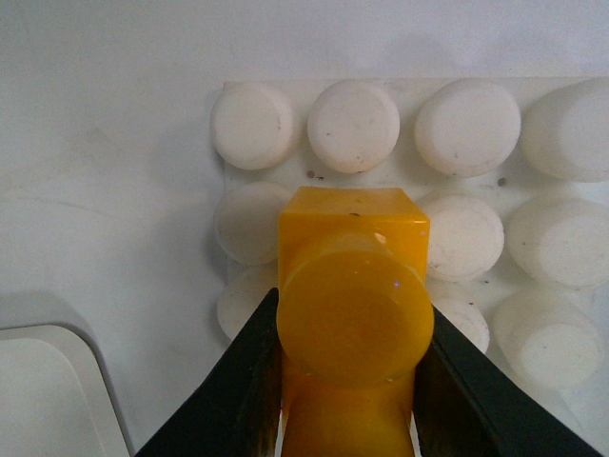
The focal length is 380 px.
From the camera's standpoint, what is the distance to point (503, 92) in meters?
0.104

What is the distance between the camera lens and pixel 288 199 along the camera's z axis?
0.126 meters

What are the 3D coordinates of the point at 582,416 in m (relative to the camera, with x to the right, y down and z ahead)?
(0.104, 0.068, 0.140)

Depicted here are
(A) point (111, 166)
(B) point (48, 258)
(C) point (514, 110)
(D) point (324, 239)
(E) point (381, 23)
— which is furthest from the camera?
(B) point (48, 258)

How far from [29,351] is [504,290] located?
20.4 centimetres

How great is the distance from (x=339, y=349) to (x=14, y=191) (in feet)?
0.595

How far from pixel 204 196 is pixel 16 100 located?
0.095 m

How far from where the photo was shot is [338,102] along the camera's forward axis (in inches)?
4.31

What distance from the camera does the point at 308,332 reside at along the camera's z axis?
67mm

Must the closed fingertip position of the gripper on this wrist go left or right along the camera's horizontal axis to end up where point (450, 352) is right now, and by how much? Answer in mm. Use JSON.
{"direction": "right", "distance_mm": 18}

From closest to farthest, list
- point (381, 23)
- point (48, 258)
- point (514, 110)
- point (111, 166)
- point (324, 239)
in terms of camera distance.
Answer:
point (324, 239), point (514, 110), point (381, 23), point (111, 166), point (48, 258)

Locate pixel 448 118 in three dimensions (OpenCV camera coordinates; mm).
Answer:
(41, -33, 107)

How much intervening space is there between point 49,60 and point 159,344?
0.427 ft

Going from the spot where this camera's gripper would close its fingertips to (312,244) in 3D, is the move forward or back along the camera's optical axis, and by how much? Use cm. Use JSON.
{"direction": "back", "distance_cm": 2.3}

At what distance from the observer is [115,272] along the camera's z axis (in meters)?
0.173

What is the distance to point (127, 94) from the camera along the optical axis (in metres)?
0.150

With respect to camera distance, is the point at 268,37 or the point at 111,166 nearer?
the point at 268,37

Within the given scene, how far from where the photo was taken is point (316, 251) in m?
0.071

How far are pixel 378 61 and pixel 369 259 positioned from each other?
0.089 meters

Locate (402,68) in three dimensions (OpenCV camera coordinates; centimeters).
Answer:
(3.3, -5.6, 12.7)

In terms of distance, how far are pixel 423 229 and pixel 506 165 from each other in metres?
0.064

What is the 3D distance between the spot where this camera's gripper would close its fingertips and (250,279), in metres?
0.043

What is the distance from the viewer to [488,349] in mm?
133

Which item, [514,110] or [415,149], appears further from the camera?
[415,149]

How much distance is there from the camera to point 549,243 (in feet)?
0.359

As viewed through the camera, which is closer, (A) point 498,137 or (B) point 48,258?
(A) point 498,137

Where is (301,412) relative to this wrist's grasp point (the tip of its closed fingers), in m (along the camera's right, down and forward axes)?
(-0.011, 0.018, -0.024)
